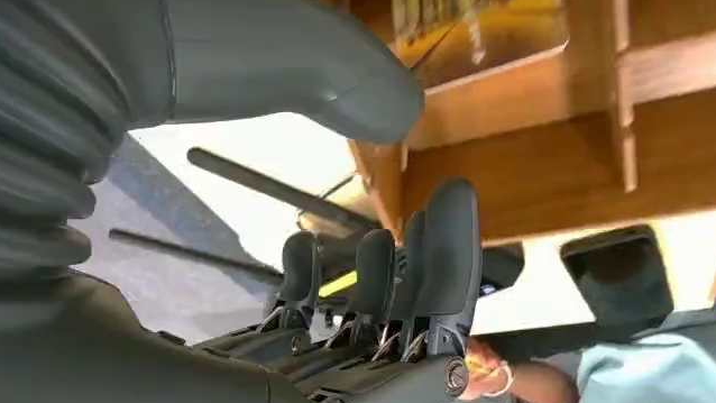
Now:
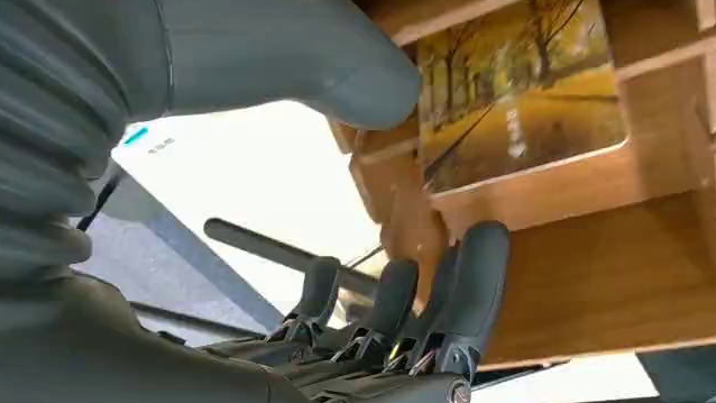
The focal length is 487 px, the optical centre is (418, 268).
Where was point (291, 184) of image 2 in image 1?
[259, 122]
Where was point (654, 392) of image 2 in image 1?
[592, 317]
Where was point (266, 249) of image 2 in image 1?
[241, 177]
